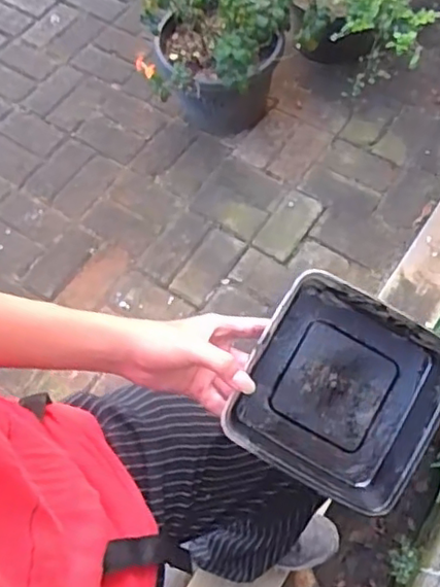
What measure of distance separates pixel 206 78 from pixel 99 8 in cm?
66.4

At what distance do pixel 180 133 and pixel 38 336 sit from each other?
4.488ft

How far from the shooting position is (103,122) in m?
1.80

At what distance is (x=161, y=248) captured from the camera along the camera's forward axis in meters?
1.62

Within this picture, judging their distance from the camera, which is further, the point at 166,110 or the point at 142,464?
the point at 166,110

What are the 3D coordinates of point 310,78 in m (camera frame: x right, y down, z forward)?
(0.276, -0.654, 1.878)

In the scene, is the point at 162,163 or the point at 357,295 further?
the point at 162,163

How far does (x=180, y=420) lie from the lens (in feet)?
2.07

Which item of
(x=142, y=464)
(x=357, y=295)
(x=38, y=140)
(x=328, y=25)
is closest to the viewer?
(x=357, y=295)

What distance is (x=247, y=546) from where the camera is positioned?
0.92m

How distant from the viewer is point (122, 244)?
163.3 centimetres

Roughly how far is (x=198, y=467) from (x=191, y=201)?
113.0cm

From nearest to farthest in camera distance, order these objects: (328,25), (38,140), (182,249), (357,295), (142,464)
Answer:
(357,295), (142,464), (328,25), (182,249), (38,140)

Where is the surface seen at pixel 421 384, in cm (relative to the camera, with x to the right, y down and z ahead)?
(18.3, 8.2, 56.6)

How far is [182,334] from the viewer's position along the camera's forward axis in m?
0.53

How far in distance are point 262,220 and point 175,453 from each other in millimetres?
1078

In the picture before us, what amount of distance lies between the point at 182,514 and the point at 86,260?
1.08m

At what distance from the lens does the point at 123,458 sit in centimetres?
59.3

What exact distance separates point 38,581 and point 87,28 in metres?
1.91

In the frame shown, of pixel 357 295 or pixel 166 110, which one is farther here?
pixel 166 110

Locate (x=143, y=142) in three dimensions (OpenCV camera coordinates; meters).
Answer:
(-0.215, -0.429, 1.780)

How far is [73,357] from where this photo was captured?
20.68 inches

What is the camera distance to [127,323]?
20.90 inches
